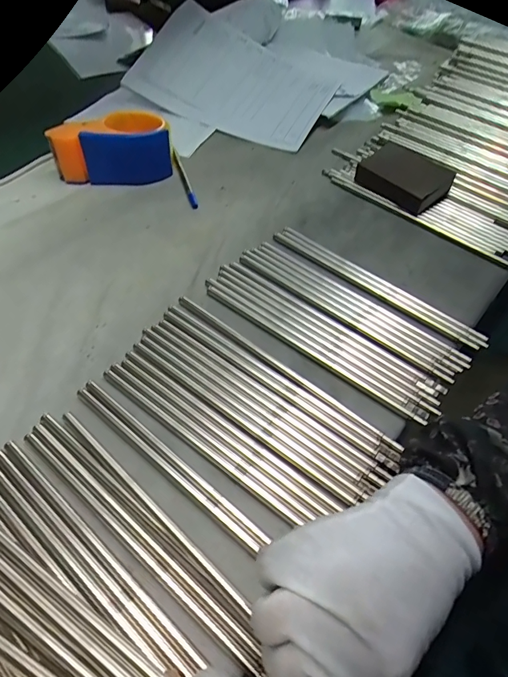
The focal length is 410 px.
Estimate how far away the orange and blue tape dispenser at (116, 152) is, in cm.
50.6
